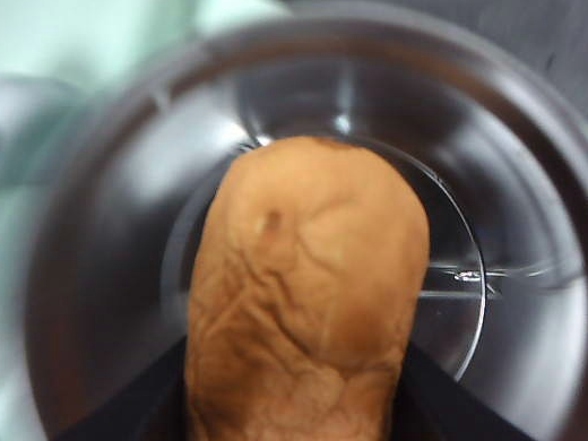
> Distance of the orange-brown potato at <303, 314> from the lens?
1. 8.4 cm
2. 5.6 cm
3. 12.8 cm
1
> Distance of the point at <288, 200> from the lens?
1. 4.9 cm
2. 2.7 cm
3. 8.7 cm
4. 15.6 cm
3
> Distance of the point at <59, 34> from the lens?
1. 16.9 cm
2. 9.8 cm
1
> Distance of the point at <104, 128> from the lens?
1. 14.2 cm
2. 19.9 cm
3. 27.8 cm
1
> Distance of the point at <140, 118> from the lens?
1. 14.4 cm
2. 9.4 cm
1
> Distance of the point at <50, 79> from the lens?
1. 5.8 cm
2. 16.9 cm
3. 11.8 cm
4. 8.3 cm
2
